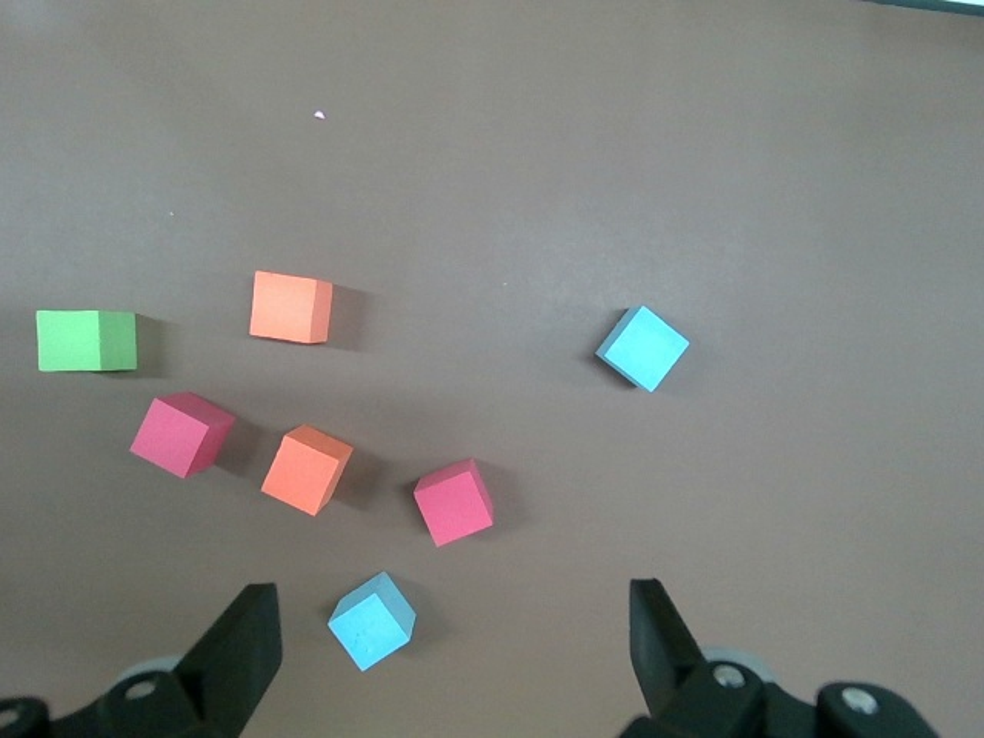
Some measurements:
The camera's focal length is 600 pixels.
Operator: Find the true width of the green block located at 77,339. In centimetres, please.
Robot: 5.6
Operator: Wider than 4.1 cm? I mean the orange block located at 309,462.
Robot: Yep
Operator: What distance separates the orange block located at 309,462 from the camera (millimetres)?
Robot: 577
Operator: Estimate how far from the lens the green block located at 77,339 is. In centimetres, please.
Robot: 56.6
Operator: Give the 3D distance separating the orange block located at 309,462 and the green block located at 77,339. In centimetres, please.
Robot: 25.1
